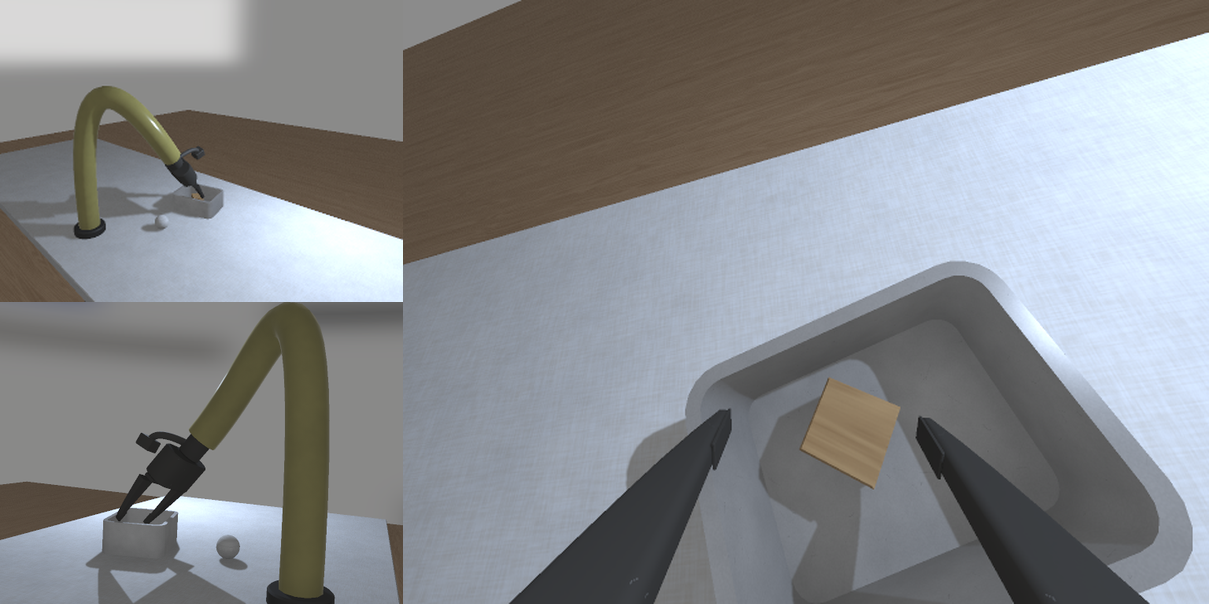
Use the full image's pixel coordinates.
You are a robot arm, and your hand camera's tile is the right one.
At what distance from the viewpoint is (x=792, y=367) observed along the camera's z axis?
16.2cm

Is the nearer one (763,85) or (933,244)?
(933,244)

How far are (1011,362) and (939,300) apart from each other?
0.042 meters

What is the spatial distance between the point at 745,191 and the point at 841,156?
0.295ft

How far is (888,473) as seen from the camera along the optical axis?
0.155 metres

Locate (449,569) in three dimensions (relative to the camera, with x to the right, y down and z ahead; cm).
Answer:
(-22.3, 16.8, 18.8)

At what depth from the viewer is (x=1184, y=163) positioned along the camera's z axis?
19.0 cm

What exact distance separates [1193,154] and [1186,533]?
236 millimetres

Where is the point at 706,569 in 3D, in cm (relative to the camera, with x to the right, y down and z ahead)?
(-5.2, 14.1, 15.8)

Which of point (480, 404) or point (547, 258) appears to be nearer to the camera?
point (480, 404)

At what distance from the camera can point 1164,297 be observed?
163 mm

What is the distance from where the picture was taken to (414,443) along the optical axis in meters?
0.235

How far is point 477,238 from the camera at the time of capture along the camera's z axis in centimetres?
153.3

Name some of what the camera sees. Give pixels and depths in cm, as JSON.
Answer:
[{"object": "block", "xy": [850, 432], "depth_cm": 13.5}, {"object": "bin", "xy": [911, 518], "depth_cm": 14.6}]

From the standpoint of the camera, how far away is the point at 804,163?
264mm

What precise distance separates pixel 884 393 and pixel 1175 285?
169mm

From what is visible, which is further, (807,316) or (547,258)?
(547,258)

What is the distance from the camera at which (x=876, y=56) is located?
1.419m
